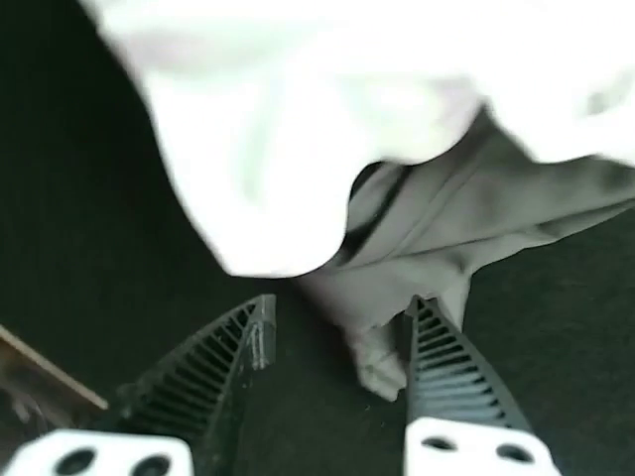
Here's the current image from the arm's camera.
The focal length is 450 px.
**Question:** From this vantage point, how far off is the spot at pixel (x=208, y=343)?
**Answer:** about 0.105 metres

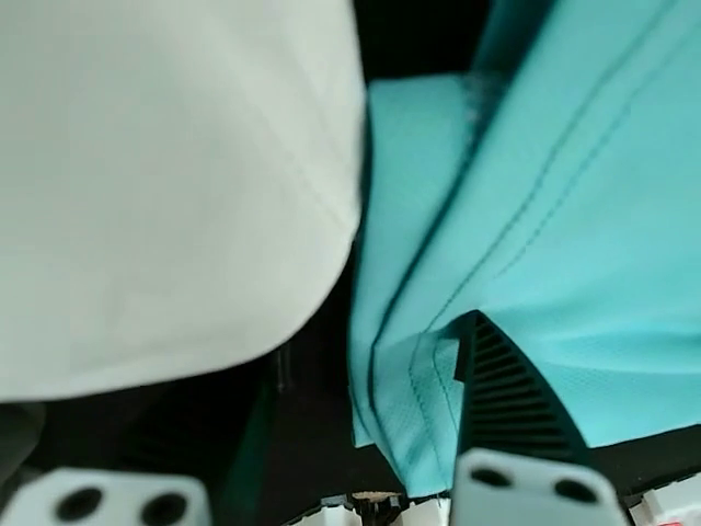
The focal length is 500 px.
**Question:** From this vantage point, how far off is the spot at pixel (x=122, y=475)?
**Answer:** about 0.075 metres

